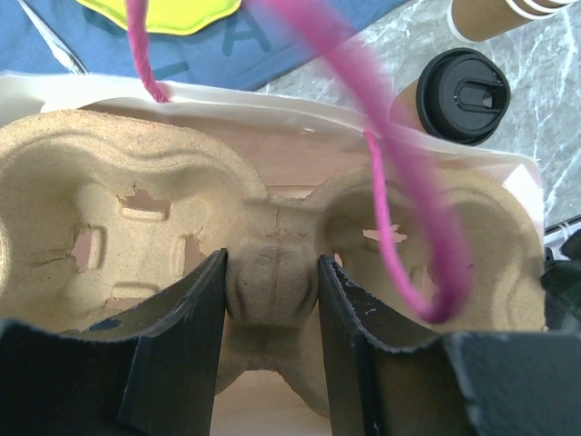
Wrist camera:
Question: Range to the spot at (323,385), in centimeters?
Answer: The spot at (323,385) has a depth from the camera of 14.3 centimeters.

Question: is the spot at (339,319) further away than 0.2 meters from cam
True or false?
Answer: false

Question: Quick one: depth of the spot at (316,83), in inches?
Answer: The z-distance from the camera to the spot at (316,83) is 15.2 inches.

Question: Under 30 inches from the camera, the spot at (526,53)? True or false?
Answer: true

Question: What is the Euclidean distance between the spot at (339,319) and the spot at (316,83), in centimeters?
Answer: distance from the spot at (339,319) to the spot at (316,83) is roughly 34.1 centimeters

